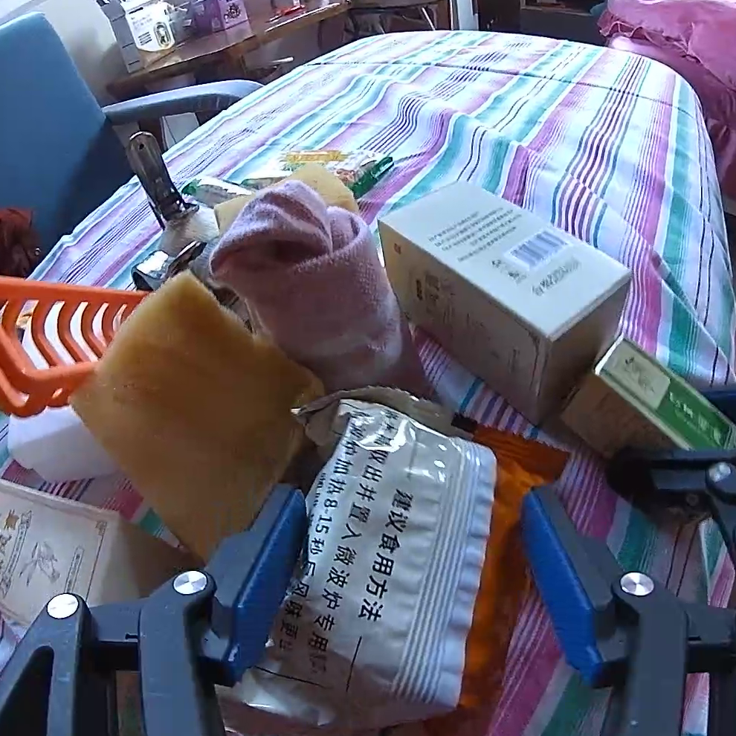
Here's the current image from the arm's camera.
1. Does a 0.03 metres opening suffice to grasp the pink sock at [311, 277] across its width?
No
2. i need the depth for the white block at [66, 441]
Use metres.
Depth: 0.155 metres.
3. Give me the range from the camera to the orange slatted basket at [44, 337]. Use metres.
Its depth is about 0.132 metres.
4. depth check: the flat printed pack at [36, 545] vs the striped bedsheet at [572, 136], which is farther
That's the striped bedsheet.
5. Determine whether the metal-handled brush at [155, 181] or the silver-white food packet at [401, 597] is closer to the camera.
The silver-white food packet, it seems.
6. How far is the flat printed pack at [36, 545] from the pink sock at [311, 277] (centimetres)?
approx 13.6 centimetres
